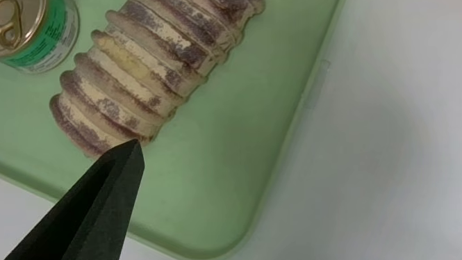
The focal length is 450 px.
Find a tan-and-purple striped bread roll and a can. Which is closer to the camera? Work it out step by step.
Tan-and-purple striped bread roll: pixel (170, 35), depth ≈ 24.8 cm
Can: pixel (16, 18), depth ≈ 27.4 cm
Comparison: 24.8 < 27.4
Closer: tan-and-purple striped bread roll
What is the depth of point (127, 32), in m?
0.249
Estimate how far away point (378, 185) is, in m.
0.256
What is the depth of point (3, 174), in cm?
30.1
